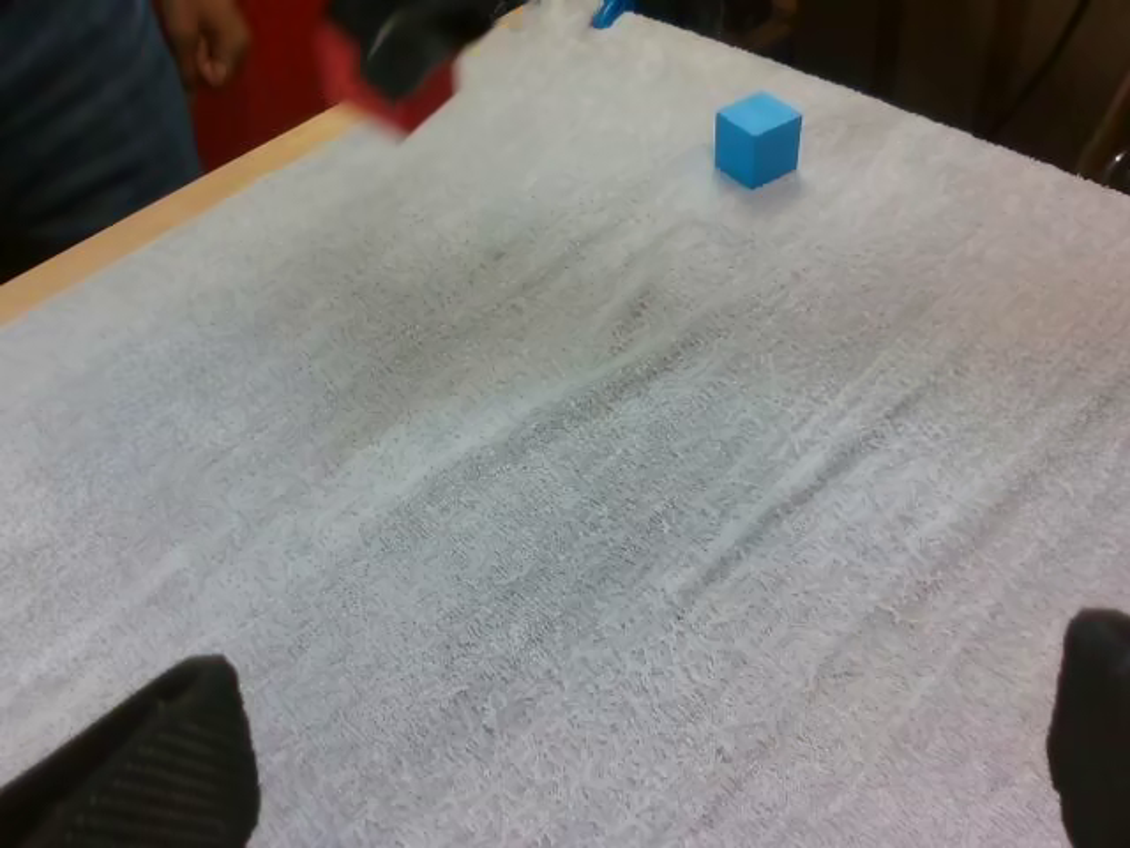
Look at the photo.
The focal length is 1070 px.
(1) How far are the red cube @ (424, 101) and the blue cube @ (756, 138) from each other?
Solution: About 30.8 cm
